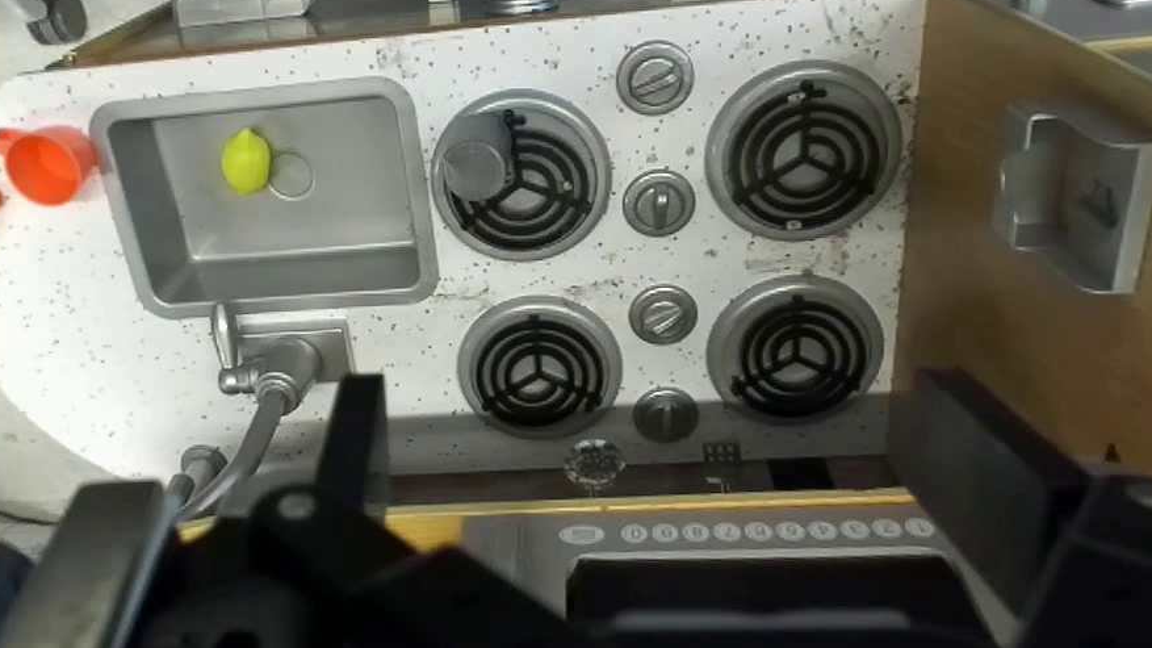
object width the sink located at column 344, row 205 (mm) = 245
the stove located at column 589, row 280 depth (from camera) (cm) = 74.3
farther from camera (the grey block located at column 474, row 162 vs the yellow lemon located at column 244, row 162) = yellow lemon
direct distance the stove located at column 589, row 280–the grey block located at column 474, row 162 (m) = 0.164
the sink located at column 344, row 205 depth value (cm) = 80.1
